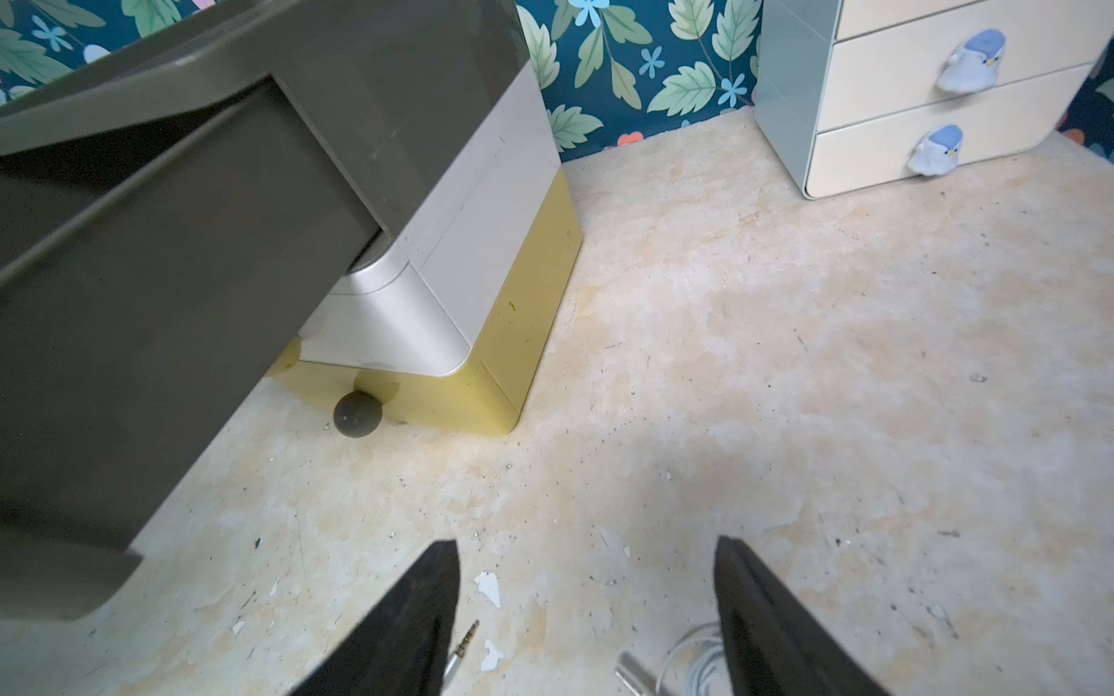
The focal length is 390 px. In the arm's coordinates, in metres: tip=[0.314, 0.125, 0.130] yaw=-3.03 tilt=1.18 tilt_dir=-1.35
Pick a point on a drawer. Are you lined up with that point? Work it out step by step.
Drawer: pixel (1007, 117)
Spot straight below the gripper: (646, 627)
Error right in the image ~ 0.296 m
Error up in the image ~ 0.276 m
Image right, in the arm's axes = (cos(yaw), sin(yaw)) = (cos(-3.03), sin(-3.03)) = (-0.994, -0.111)
Image up, in the arm's axes = (-sin(yaw), cos(yaw)) = (0.111, -0.994)
Move = error right * image right + error up * image up = 0.296 * (-0.994, -0.111) + 0.276 * (0.111, -0.994) = (-0.264, -0.307) m
Target = tip + move = (0.314, 0.125) + (-0.264, -0.307) = (0.050, -0.182) m
Distance to move = sqrt((-0.264)**2 + (-0.307)**2) = 0.405 m
Lined up (within 0.02 m)? 0.405 >= 0.02, so no
